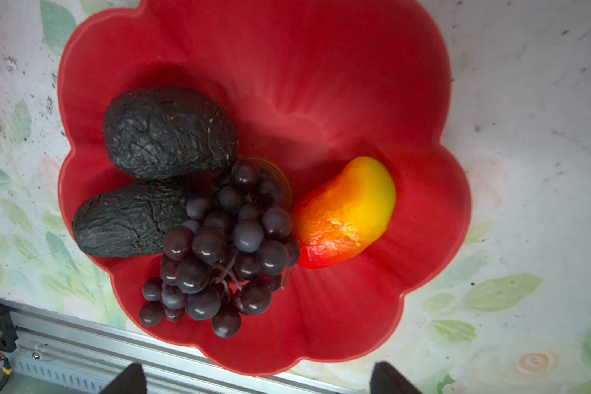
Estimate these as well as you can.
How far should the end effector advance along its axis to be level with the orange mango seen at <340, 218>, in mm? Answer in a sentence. Counting only the direction the gripper points, the orange mango seen at <340, 218> is ahead of the jaw tips by 77 mm.
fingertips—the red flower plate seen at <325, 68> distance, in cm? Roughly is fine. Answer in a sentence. Right now, the red flower plate seen at <325, 68> is 15 cm from the gripper tips.
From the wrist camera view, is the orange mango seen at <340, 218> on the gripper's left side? no
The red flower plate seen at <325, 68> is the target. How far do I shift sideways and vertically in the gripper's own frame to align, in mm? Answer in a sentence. To center the red flower plate seen at <325, 68> on the tool axis, the gripper moves 36 mm right and 98 mm up.
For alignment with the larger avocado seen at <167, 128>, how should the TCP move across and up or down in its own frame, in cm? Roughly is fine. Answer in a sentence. To line the gripper up with the larger avocado seen at <167, 128> in its own frame, it should move 5 cm left and 7 cm up.
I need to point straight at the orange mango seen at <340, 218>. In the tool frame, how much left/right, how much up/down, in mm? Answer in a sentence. To center the orange mango seen at <340, 218> on the tool axis, the gripper moves 47 mm right and 24 mm up.
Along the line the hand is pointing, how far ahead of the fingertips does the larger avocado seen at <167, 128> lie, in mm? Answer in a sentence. The forward distance from the fingertips along the gripper's pointing direction to the larger avocado seen at <167, 128> is 83 mm.
